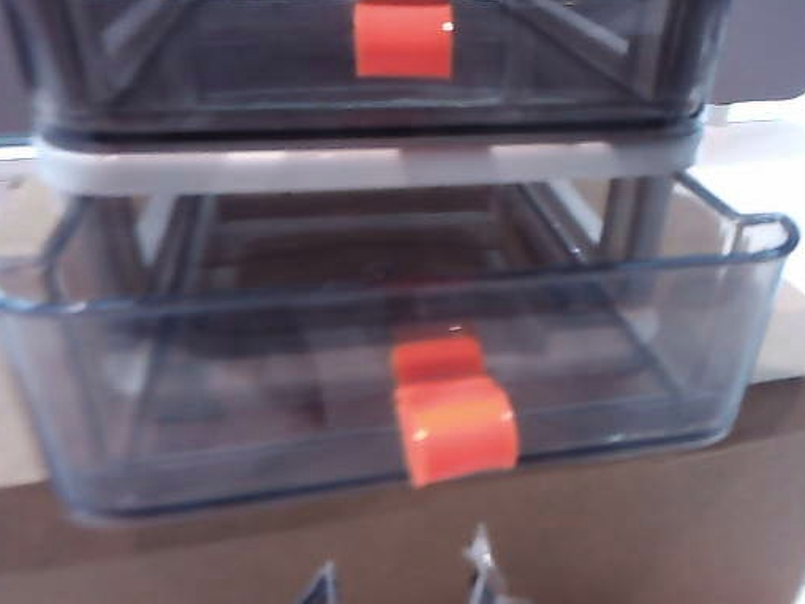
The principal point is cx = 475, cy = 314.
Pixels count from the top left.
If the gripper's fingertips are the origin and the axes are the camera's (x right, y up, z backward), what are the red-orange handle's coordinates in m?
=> (0.006, 0.020, -0.020)
